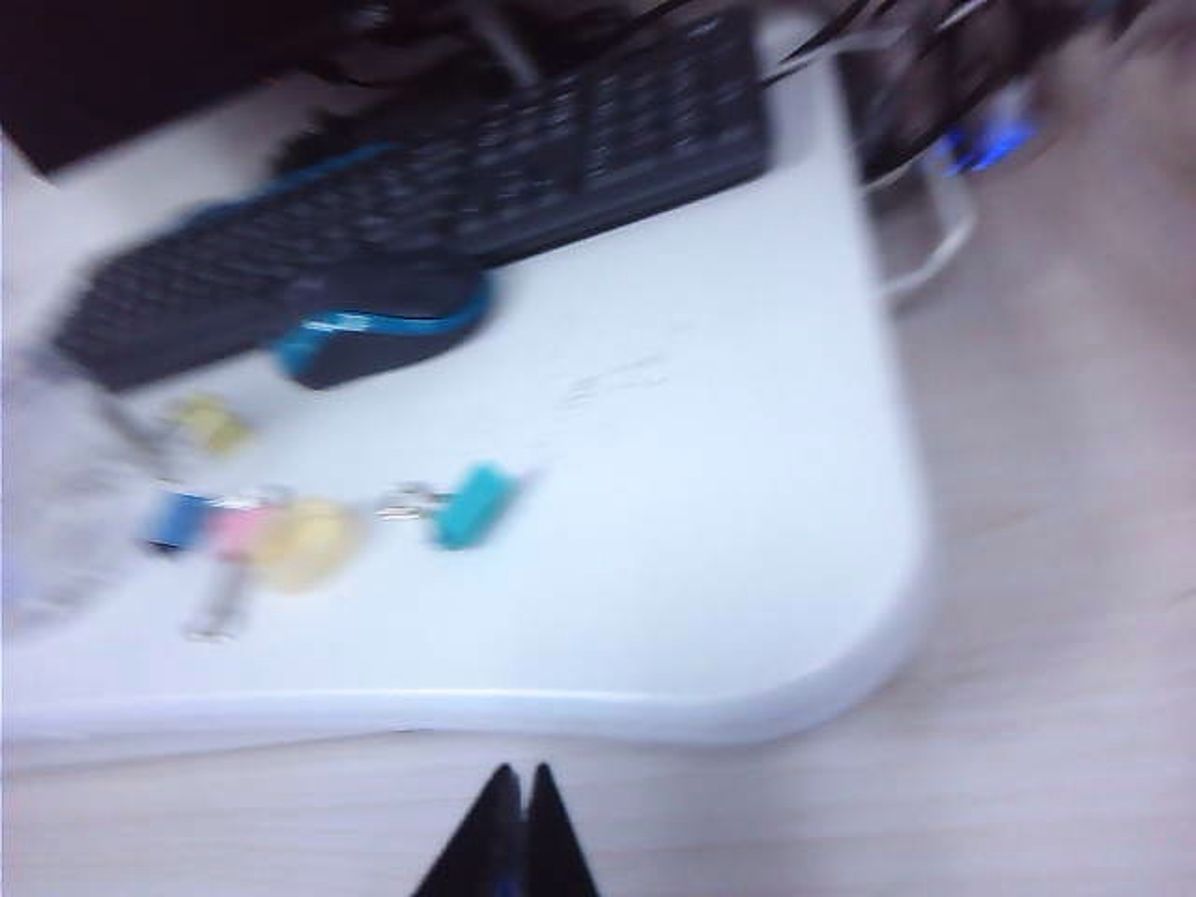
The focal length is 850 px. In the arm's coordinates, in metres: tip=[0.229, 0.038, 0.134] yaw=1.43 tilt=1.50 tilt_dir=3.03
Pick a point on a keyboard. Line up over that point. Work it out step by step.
Keyboard: pixel (658, 126)
Spot straight below the gripper: below the image
Error right in the image ≈ 0.015 m
Error up in the image ≈ 0.325 m
Image right, in the arm's axes = (cos(yaw), sin(yaw)) = (cos(1.43), sin(1.43)) = (0.140, 0.990)
Image up, in the arm's axes = (-sin(yaw), cos(yaw)) = (-0.990, 0.140)
Move = error right · image right + error up · image up = 0.015 · (0.140, 0.990) + 0.325 · (-0.990, 0.140) = (-0.320, 0.060) m
New position = tip + move = (0.229, 0.038) + (-0.320, 0.060) = (-0.091, 0.098) m
Distance to move = √((-0.320)² + 0.060²) = 0.326 m
Lined up already (within 0.02 m)? 0.326 ≥ 0.02, so no
